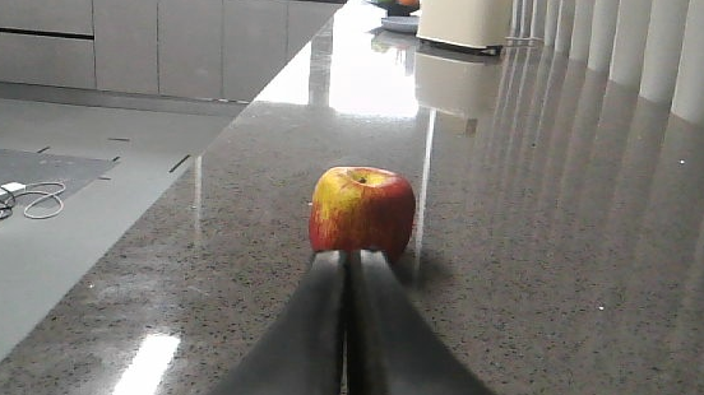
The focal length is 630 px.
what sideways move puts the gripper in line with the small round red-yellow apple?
Right by 0.011 m
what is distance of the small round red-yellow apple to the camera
Approx. 0.402 m
